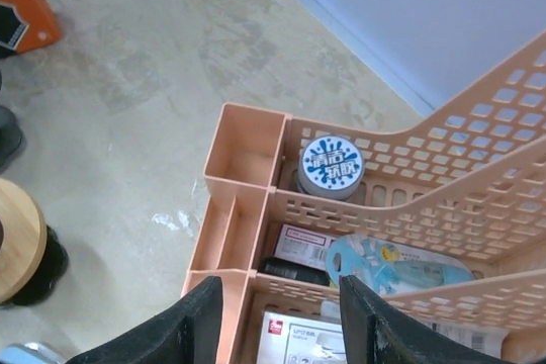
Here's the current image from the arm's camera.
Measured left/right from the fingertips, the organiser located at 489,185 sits 150 mm to the right.
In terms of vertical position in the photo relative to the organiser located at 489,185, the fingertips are further down.
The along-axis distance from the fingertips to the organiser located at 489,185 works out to 128 mm.
